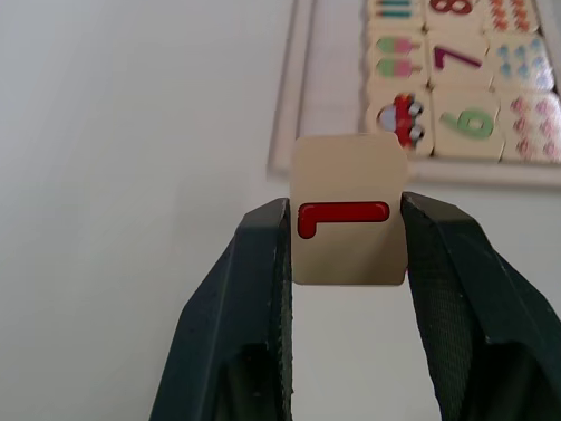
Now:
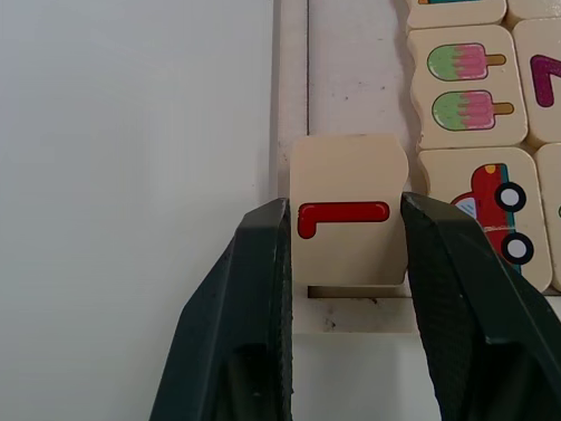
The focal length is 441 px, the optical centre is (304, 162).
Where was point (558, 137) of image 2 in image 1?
[444, 84]
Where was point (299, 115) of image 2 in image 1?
[301, 67]
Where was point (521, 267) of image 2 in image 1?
[416, 143]
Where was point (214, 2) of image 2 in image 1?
[256, 9]
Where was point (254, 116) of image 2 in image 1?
[274, 67]
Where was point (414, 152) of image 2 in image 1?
[365, 87]
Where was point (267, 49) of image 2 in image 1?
[286, 34]
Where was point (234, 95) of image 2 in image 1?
[263, 56]
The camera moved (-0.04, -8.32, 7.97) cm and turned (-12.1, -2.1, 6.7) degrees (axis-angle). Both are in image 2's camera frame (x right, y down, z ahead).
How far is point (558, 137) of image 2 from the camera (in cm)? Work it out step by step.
Same point in image 1: (444, 84)
Lens distortion: small
Without the rotation = (444, 84) rotated by (12.1, 2.1, -6.7) degrees = (456, -37)
Shift in y = -37 − 137 = -174 px
Pixels from centre = -37 − 162 = -199 px
Depth = (focal length × move down − pixels from centre × move ahead) ÷ shift = (441 × (-8.32) − (-199) × 7.97) ÷ (-174) = (-3669.12 − (-1586.03)) ÷ (-174) = -2083.09 ÷ (-174) = 12.0 cm
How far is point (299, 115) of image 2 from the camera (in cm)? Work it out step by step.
Same point in image 1: (301, 67)
Lens distortion: small
Without the rotation = (301, 67) rotated by (12.1, 2.1, -6.7) degrees = (300, -36)
Shift in y = -36 − 115 = -151 px
Pixels from centre = -36 − 162 = -198 px
Depth = (focal length × move down − pixels from centre × move ahead) ÷ shift = (441 × (-8.32) − (-198) × 7.97) ÷ (-151) = (-3669.12 − (-1578.06)) ÷ (-151) = -2091.06 ÷ (-151) = 13.8 cm
